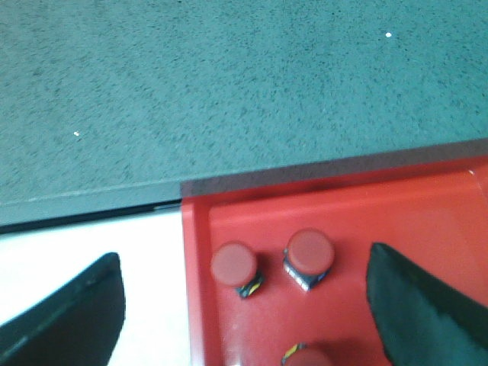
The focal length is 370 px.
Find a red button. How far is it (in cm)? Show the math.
Position in the image: (234, 262)
Opposite edges: (211, 264), (256, 264)
Apparent size = 256 - 211 = 45 px
Physical size ≈ 3.6 cm
Depth = focal length * physical size / apparent size = 370 * 3.6 / 45 = 29.6 cm
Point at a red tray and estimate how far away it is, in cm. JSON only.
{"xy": [428, 210], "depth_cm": 38.4}
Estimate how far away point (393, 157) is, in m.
0.326
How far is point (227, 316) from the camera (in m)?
0.356
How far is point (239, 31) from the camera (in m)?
0.386
